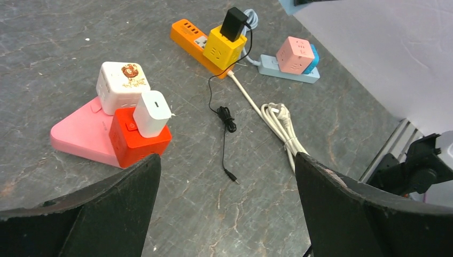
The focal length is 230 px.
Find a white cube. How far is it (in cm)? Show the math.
Location: (122, 85)
Opposite edges: (97, 93), (144, 74)
Apparent size = √((144 − 97)² + (93 − 74)²) = 51 px
Physical size ≈ 7.2 cm
Depth = focal length × physical size / apparent size = 230 × 7.2 / 51 = 32.5 cm
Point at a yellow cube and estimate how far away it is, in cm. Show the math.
Location: (222, 50)
Opposite edges: (207, 40), (239, 55)
Apparent size = √((239 − 207)² + (55 − 40)²) = 35 px
Physical size ≈ 7.1 cm
Depth = focal length × physical size / apparent size = 230 × 7.1 / 35 = 46.7 cm
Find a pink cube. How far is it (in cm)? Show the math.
Location: (295, 56)
Opposite edges: (284, 72), (306, 40)
Apparent size = √((306 − 284)² + (72 − 40)²) = 39 px
Physical size ≈ 8.9 cm
Depth = focal length × physical size / apparent size = 230 × 8.9 / 39 = 52.5 cm
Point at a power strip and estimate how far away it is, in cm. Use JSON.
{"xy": [187, 36], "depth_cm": 50.1}
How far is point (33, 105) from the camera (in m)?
0.349
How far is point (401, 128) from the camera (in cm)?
67.5
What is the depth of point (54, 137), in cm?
29.1
